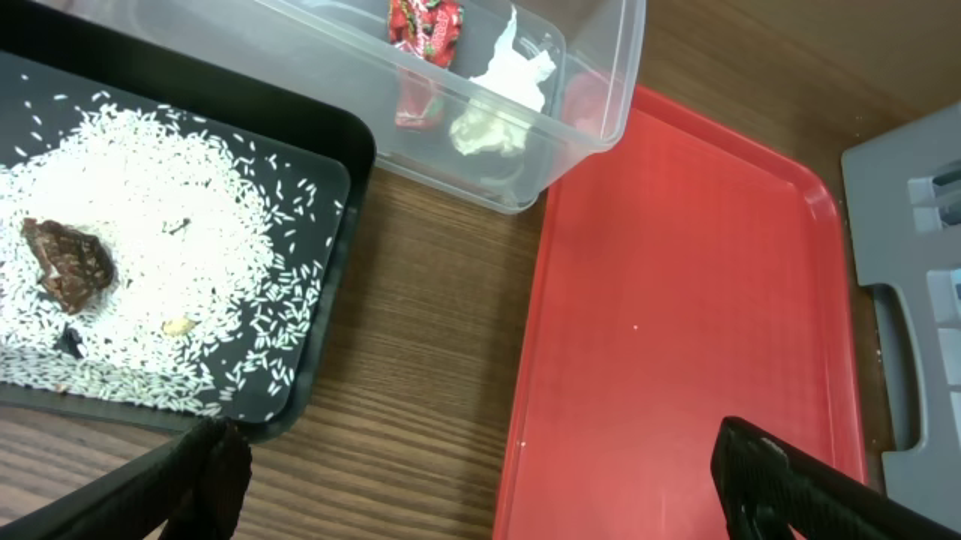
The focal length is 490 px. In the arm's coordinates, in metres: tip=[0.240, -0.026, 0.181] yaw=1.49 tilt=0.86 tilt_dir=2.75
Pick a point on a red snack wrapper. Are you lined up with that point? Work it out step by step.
Red snack wrapper: pixel (425, 24)
Spot straight below the gripper: (357, 445)
Error right in the image ≈ 0.017 m
Error up in the image ≈ 0.288 m
Image right, in the arm's axes = (cos(yaw), sin(yaw)) = (cos(1.49), sin(1.49)) = (0.081, 0.997)
Image up, in the arm's axes = (-sin(yaw), cos(yaw)) = (-0.997, 0.081)
Move = error right * image right + error up * image up = 0.017 * (0.081, 0.997) + 0.288 * (-0.997, 0.081) = (-0.286, 0.040) m
Target = tip + move = (0.240, -0.026) + (-0.286, 0.040) = (-0.046, 0.014) m
Distance to move = sqrt((-0.286)^2 + 0.040^2) = 0.289 m
Lined up (within 0.02 m)? 0.289 >= 0.02, so no
